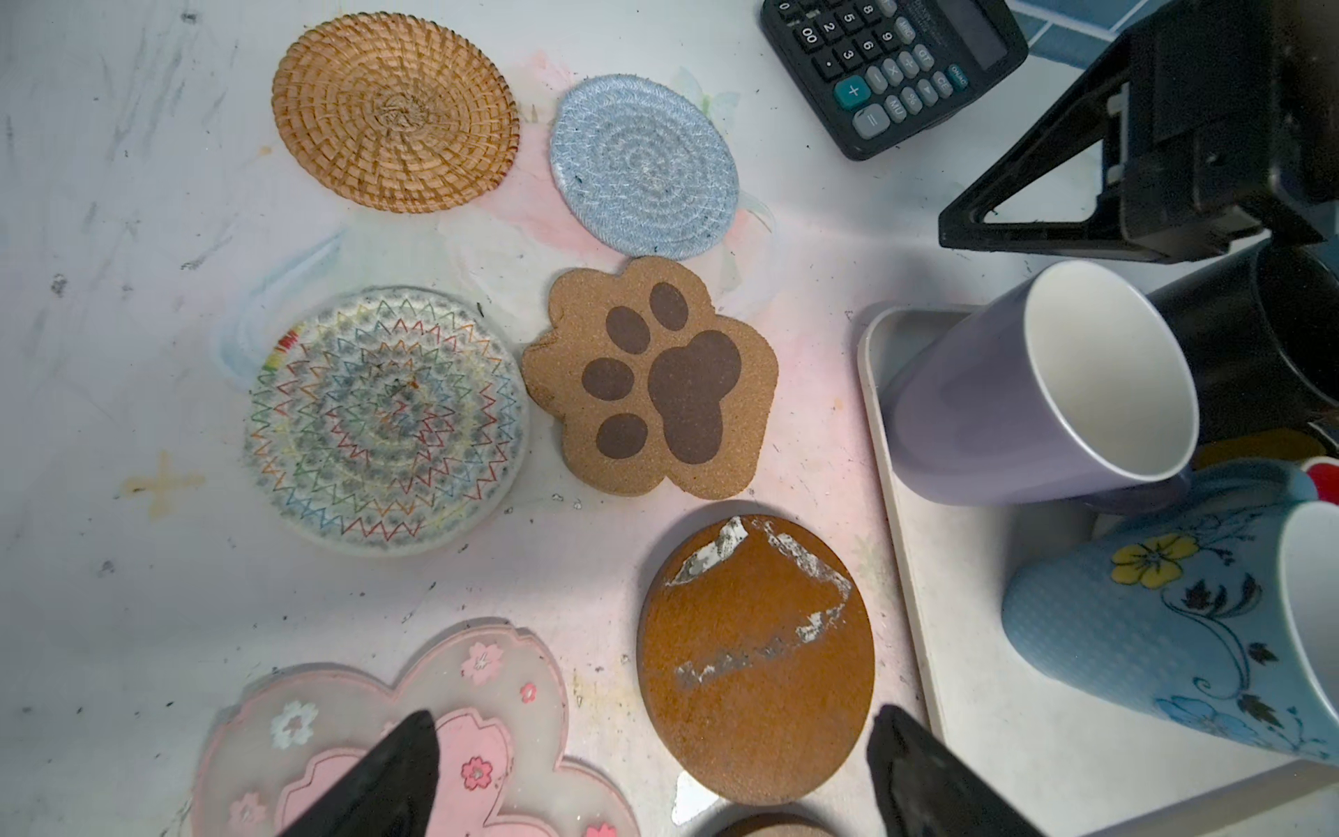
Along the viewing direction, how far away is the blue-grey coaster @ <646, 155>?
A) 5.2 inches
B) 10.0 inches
B) 10.0 inches
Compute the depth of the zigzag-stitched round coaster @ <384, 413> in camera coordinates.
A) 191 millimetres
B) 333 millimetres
A) 191 millimetres
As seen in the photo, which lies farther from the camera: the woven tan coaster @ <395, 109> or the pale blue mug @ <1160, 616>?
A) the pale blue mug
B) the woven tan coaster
B) the woven tan coaster
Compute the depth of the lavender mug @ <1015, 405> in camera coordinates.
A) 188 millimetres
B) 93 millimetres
A) 188 millimetres
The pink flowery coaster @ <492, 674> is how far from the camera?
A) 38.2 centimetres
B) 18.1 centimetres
B) 18.1 centimetres
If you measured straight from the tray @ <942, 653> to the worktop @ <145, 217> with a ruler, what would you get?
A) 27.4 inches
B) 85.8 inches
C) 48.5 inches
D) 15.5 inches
D) 15.5 inches
